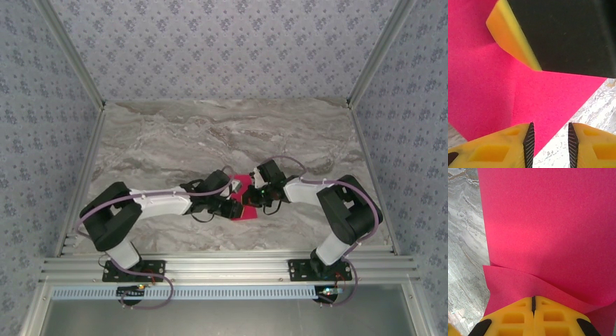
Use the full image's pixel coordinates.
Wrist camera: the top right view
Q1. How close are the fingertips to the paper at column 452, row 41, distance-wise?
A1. The paper at column 452, row 41 is 6.8 centimetres away.

